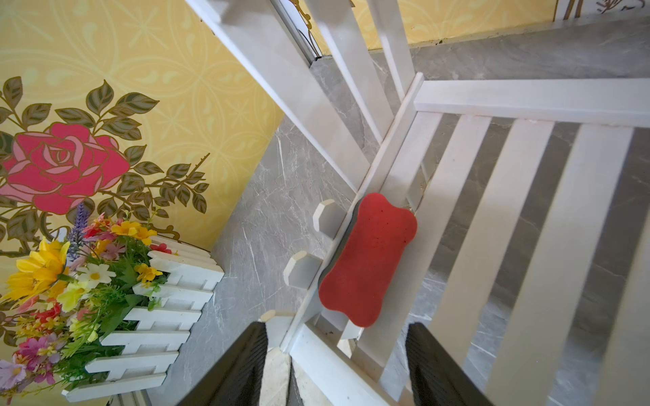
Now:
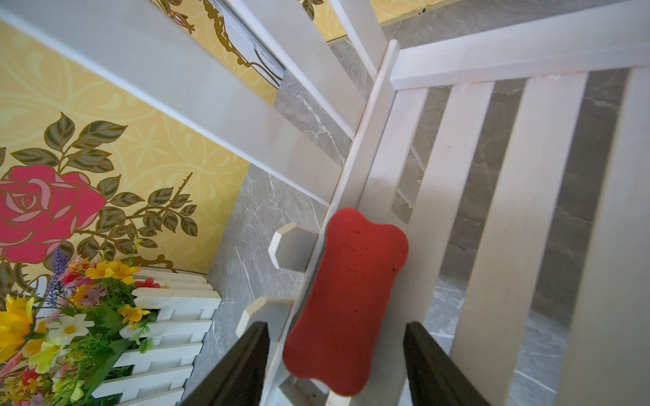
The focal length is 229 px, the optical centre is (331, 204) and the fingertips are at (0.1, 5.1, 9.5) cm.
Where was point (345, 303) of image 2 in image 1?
[368, 261]
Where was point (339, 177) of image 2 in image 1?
[368, 171]
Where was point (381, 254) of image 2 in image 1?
[397, 229]
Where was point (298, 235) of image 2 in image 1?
[335, 209]
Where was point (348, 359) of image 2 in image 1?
[366, 300]
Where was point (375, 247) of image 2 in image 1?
[393, 223]
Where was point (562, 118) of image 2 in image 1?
[532, 150]
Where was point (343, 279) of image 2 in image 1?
[368, 243]
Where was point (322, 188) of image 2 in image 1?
[355, 177]
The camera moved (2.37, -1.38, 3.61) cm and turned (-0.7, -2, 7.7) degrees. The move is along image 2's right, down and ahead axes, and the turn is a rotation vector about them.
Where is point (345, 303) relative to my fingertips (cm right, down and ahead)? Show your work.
In image 1: (368, 261)
Lens distortion: small
Without the rotation = (368, 261) rotated by (0.7, 2, -7.7) degrees = (383, 252)
Disparity in y = 252 - 303 = -51 px
Pixels from centre = 252 - 204 = 48 px
Depth = (focal length * move down - pixels from centre * move ahead) / disparity = (229 * (-1.38) - 48 * 3.61) / (-51) = (-316.02 - 173.28) / (-51) = -489.3 / (-51) = 9.6 cm
Right of the camera ≈ 0.6 cm
Down from the camera ≈ 3.9 cm
Offset = (right, down, depth) - fingertips = (0.6, 3.9, 9.6) - (0.1, 5.1, 9.5) = (0.5, -1.2, 0.1) cm
If I closed now, would that point be between the fingertips? maybe
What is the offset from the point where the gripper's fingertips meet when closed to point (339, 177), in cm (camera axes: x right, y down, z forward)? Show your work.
In image 1: (368, 171)
Lens distortion: small
Without the rotation = (368, 171) rotated by (0.7, 2, -7.7) degrees = (371, 163)
Disparity in x = 371 - 339 = 32 px
Pixels from centre = 371 - 331 = 40 px
Depth = (focal length * move right - pixels from centre * move ahead) / disparity = (229 * 2.37 - 40 * 3.61) / 32 = (542.73 - 144.4) / 32 = 398.33 / 32 = 12.4 cm
Right of the camera = (x - centre x) * depth / focal length = (339 - 331) * 12.4 / 229 = 0.4 cm
Down from the camera = (y - centre y) * depth / focal length = (177 - 204) * 12.4 / 229 = -1.5 cm
Offset = (right, down, depth) - fingertips = (0.4, -1.5, 12.4) - (0.1, 5.1, 9.5) = (0.3, -6.6, 2.9) cm
If I closed now, would that point be between the fingertips? no
